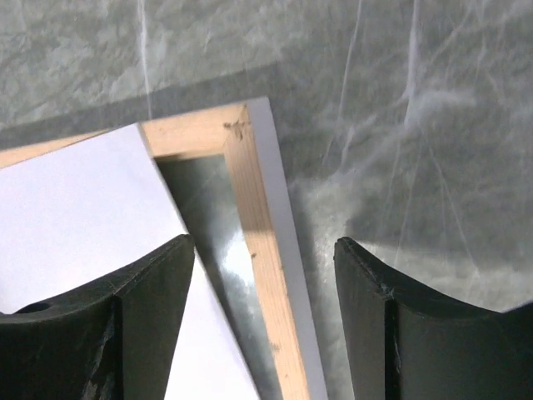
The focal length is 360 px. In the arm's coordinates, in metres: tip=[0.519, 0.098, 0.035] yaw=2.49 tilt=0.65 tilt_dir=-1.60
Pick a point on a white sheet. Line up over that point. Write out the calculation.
White sheet: pixel (37, 227)
Spot straight below the gripper: (265, 242)
Offset right in the picture ≈ -0.163 m
Offset up in the picture ≈ -0.025 m (as if seen from straight overhead; perspective puts the point's pixel above the landing spot)
Picture right, in the arm's axes = (cos(yaw), sin(yaw)) = (cos(2.49), sin(2.49)) = (-0.795, 0.606)
Picture up, in the arm's axes = (-sin(yaw), cos(yaw)) = (-0.606, -0.795)
Move = offset right × picture right + offset up × picture up = -0.163 × (-0.795, 0.606) + (-0.025) × (-0.606, -0.795) = (0.145, -0.079) m
Target = tip + move = (0.519, 0.098) + (0.145, -0.079) = (0.664, 0.019) m
Length of the move = √(0.145² + (-0.079)²) = 0.165 m
Lined up before the move (within 0.02 m)? 0.165 ≥ 0.02, so no
